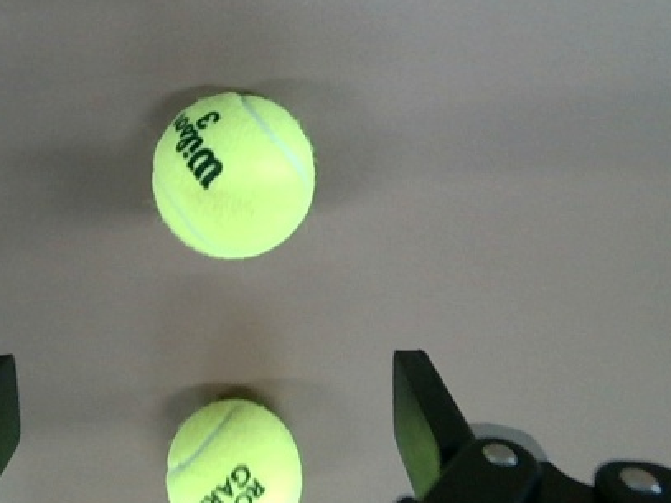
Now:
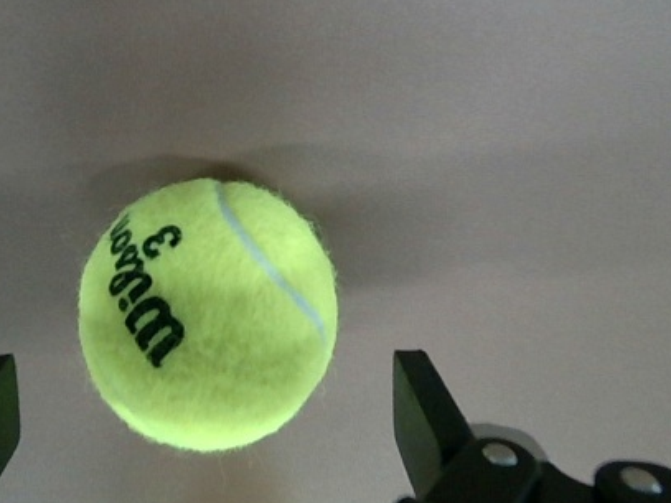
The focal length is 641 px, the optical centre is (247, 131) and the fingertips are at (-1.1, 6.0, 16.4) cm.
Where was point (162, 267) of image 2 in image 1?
[209, 133]
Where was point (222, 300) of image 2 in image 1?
[244, 151]
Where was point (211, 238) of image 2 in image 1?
[238, 117]
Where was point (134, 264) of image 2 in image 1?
[191, 133]
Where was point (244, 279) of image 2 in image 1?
[257, 140]
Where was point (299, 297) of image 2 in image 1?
[289, 154]
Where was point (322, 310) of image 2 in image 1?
[303, 163]
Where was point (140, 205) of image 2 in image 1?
[193, 106]
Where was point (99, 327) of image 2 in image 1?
[169, 173]
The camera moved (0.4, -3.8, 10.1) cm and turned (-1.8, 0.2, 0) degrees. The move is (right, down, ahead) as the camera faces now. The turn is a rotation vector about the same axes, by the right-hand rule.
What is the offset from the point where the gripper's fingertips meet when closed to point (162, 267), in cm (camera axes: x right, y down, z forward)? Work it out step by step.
Same point in image 1: (209, 133)
Lens distortion: small
Corrected for the turn = (209, 133) rotated by (1.8, -0.2, 0) degrees = (207, 113)
Disparity in y = 113 - 267 = -154 px
Pixels from centre = 113 - 131 = -18 px
Depth = (focal length * move down - pixels from centre * move ahead) / disparity = (641 * (-3.8) - (-18) * 10.1) / (-154) = (-2435.8 - (-181.8)) / (-154) = -2254 / (-154) = 14.6 cm
Right of the camera = (x - centre x) * depth / focal length = (162 - 247) * 14.6 / 641 = -1.9 cm
Down from the camera = (y - centre y) * depth / focal length = (267 - 131) * 14.6 / 641 = 3.1 cm
From the fingertips = (right, down, depth) - fingertips = (-1.9, 3.1, 14.6) - (-1.1, 6.0, 16.4) = (-0.8, -2.9, -1.8) cm
Between the fingers? no
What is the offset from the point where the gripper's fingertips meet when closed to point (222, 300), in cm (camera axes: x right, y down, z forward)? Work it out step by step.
Same point in image 1: (244, 151)
Lens distortion: small
Corrected for the turn = (244, 151) rotated by (1.8, -0.2, 0) degrees = (242, 131)
Disparity in y = 131 - 300 = -169 px
Pixels from centre = 131 - 131 = 0 px
Depth = (focal length * move down - pixels from centre * move ahead) / disparity = (641 * (-3.8) - 0 * 10.1) / (-169) = (-2435.8 - 0) / (-169) = -2435.8 / (-169) = 14.4 cm
Right of the camera = (x - centre x) * depth / focal length = (222 - 247) * 14.4 / 641 = -0.6 cm
Down from the camera = (y - centre y) * depth / focal length = (300 - 131) * 14.4 / 641 = 3.8 cm
From the fingertips = (right, down, depth) - fingertips = (-0.6, 3.8, 14.4) - (-1.1, 6.0, 16.4) = (0.5, -2.2, -2.0) cm
Between the fingers? no
